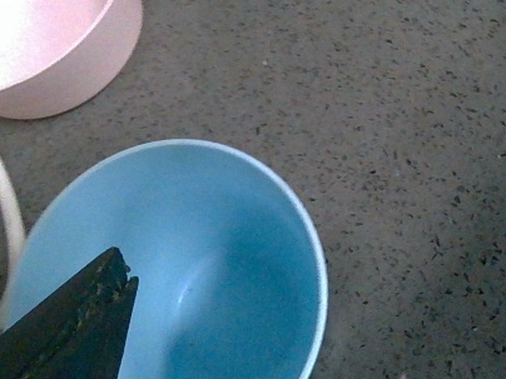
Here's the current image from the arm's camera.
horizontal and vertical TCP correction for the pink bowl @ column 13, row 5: left: 0.155 m and up: 0.000 m
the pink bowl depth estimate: 0.269 m
